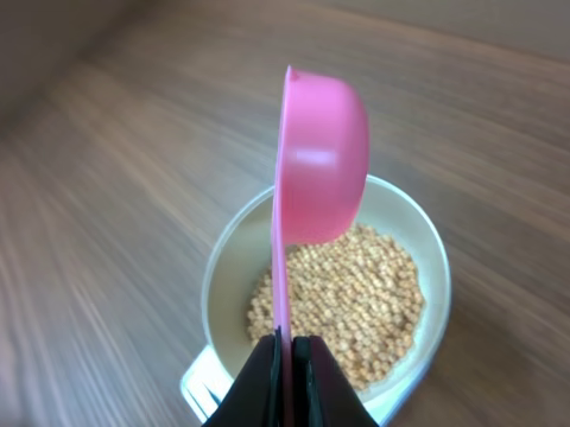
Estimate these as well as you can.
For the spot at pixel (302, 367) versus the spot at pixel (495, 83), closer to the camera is the spot at pixel (302, 367).
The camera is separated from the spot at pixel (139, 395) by 37.5 cm.
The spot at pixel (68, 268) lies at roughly 50.0 cm from the camera.
